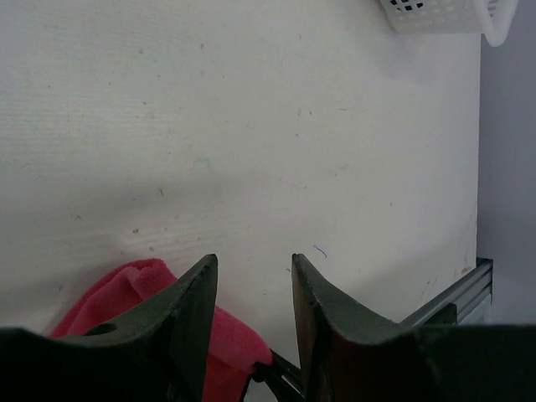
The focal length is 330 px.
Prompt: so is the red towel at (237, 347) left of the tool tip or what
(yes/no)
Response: yes

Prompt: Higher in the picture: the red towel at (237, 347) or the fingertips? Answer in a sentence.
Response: In the picture, the fingertips appear higher than the red towel at (237, 347).

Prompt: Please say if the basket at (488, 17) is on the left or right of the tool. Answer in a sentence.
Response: With the gripper as reference, the basket at (488, 17) sits to the right.

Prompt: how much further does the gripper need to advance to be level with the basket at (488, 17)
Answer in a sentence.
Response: The axial distance from the jaws to the basket at (488, 17) is 0.24 m.

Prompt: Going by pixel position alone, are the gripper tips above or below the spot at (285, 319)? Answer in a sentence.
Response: In the camera image, the gripper tips are above the spot at (285, 319).

